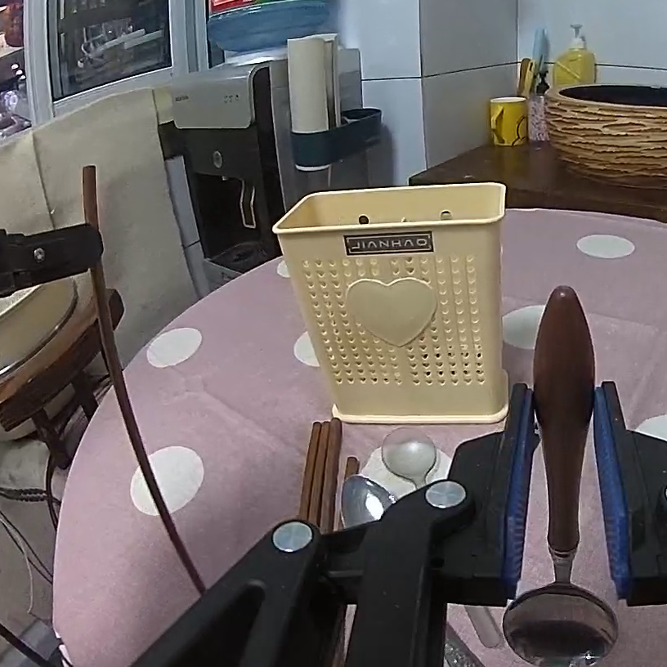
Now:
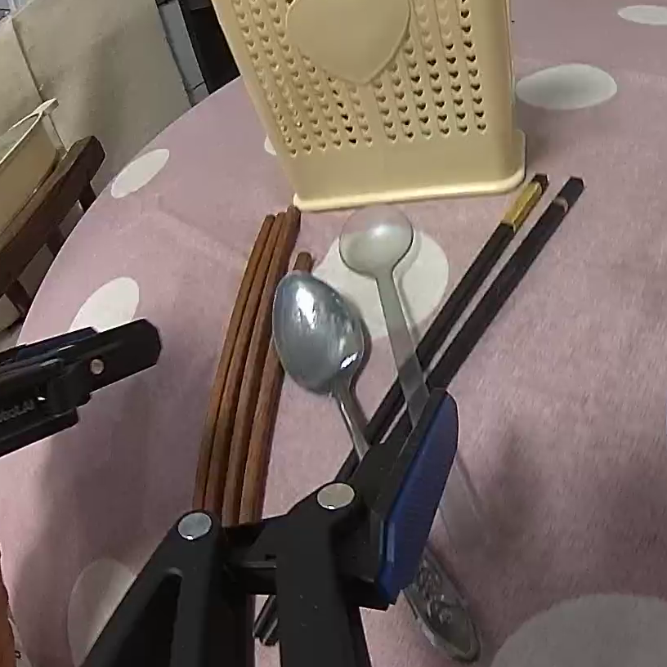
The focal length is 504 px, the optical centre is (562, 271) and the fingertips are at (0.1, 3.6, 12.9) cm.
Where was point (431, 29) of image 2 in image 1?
[450, 316]
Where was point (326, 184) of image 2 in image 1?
[363, 405]
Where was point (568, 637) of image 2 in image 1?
out of view
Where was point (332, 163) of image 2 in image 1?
[368, 392]
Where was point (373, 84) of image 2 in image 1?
[406, 346]
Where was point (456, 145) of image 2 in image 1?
[462, 390]
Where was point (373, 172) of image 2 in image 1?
[399, 402]
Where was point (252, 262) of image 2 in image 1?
[309, 460]
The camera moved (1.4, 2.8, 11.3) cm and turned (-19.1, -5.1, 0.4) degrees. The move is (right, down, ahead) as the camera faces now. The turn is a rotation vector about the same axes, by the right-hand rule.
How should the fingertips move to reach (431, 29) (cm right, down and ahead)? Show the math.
Match in image 1: (450, 316)
Lens distortion: too large to triangulate
Estimated depth ~ 19.0 cm
Right of the camera ~ -5.5 cm
Down from the camera ~ -10.2 cm
Offset = (right, down, depth) - fingertips = (-5.5, -10.2, 19.0) - (0.1, 3.6, 12.9) = (-5.6, -13.8, 6.1) cm
Would closing now pinch that exact spot? no
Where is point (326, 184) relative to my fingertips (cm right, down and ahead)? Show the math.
Match in image 1: (363, 405)
Lens distortion: significant, but it mostly cancels in the depth
Without the rotation = (363, 405) rotated by (19.1, 5.1, -0.4) degrees = (419, 234)
Shift in x = 419 - 326 = 93 px
Pixels from centre = 419 - 562 = -143 px
Depth = (focal length * move right - pixels from centre * move ahead) / shift = (504 * 1.4 - (-143) * 11.3) / 93 = (705.6 - (-1615.9)) / 93 = 2321.5 / 93 = 25.0 cm
Right of the camera ~ -12.8 cm
Down from the camera ~ -4.7 cm
Offset = (right, down, depth) - fingertips = (-12.8, -4.7, 25.0) - (0.1, 3.6, 12.9) = (-12.9, -8.3, 12.1) cm
Would closing now pinch that exact spot? no
